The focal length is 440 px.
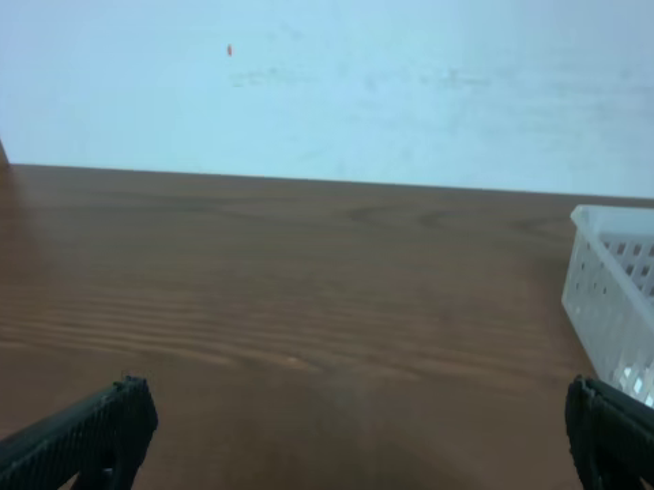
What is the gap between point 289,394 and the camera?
0.303m

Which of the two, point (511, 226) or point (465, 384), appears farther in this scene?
point (511, 226)

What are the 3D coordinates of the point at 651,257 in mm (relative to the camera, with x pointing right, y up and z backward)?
(275, -11, -355)

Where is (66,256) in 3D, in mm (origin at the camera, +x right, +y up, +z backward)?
(-258, -12, -454)

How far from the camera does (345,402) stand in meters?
0.297

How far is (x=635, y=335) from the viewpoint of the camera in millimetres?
253

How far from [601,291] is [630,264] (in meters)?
0.090

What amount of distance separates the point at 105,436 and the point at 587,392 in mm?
91

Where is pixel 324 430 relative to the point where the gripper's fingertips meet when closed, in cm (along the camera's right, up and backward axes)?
(-0.6, -8.3, -18.3)

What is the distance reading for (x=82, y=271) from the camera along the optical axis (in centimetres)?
43.1

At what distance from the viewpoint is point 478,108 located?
1.734 feet

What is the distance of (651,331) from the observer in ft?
0.772

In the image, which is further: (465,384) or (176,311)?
(176,311)

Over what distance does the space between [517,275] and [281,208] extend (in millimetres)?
279

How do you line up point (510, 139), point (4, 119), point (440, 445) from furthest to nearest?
1. point (4, 119)
2. point (510, 139)
3. point (440, 445)

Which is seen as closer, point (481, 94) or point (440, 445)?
point (440, 445)

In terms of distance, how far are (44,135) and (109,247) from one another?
0.274 meters

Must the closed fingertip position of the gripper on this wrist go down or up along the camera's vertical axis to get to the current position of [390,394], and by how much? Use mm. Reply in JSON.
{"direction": "down", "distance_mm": 69}

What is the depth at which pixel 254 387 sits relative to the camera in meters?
0.310

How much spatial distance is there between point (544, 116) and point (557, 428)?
0.389 metres

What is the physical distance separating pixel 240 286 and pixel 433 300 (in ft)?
0.575

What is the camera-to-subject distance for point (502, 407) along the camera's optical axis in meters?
0.291

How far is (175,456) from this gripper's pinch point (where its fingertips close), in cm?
21.5

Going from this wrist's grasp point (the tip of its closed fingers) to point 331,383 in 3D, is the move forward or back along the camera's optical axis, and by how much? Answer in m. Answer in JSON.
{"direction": "forward", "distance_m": 0.216}

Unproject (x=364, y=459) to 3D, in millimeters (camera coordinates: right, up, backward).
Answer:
(23, -128, -261)

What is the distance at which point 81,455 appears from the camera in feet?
0.246

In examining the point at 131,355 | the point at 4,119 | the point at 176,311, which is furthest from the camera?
the point at 4,119
